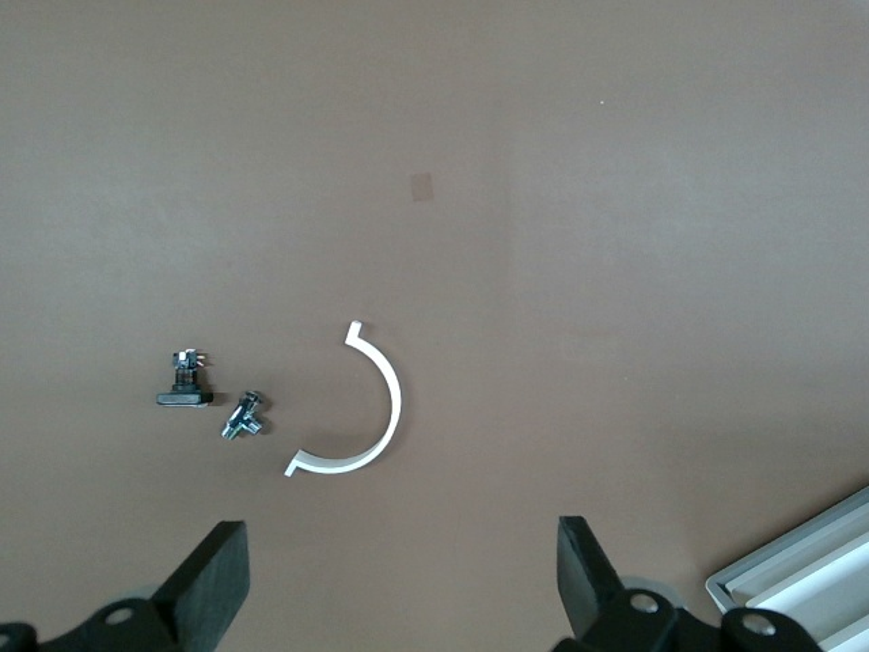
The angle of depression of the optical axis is 84°.
